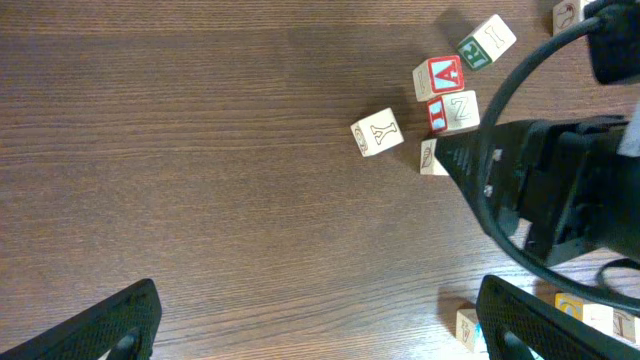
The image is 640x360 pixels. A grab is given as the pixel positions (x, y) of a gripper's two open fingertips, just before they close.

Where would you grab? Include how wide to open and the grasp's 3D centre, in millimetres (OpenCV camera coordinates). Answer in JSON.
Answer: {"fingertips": [[357, 94], [387, 175]], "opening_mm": 77, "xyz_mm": [46, -41, 290]}

